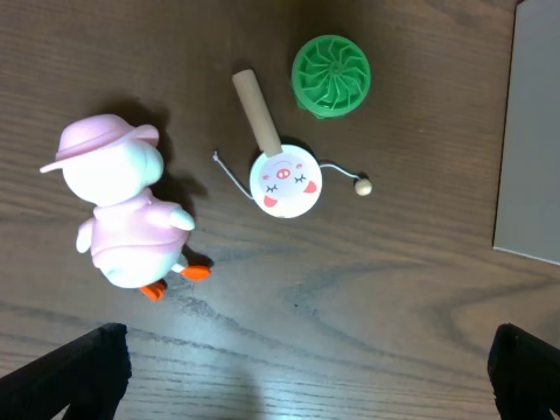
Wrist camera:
| depth gap the point at (439, 345) vs the point at (504, 380) | 200 millimeters. |
| depth gap the point at (205, 394) vs the point at (77, 149) | 65 millimeters. |
| the point at (327, 296) camera range | 276 millimeters. |
| the point at (77, 149) → the point at (439, 345) length | 280 millimeters. |
| sensor-to-point at (137, 376) distance | 269 millimeters. |
